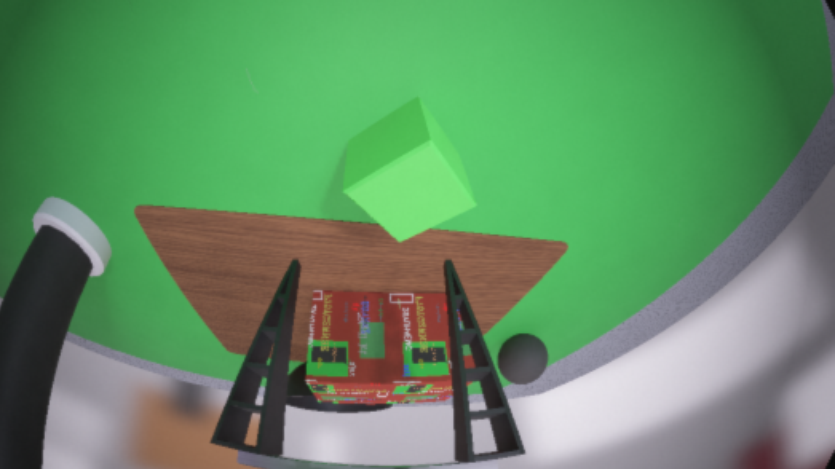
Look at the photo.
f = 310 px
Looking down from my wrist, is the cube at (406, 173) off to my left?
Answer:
Nope.
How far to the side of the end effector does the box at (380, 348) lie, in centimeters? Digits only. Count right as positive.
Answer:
+0.3
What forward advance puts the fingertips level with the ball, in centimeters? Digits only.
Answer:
0.6
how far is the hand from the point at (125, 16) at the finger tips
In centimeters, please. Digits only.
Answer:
17.1
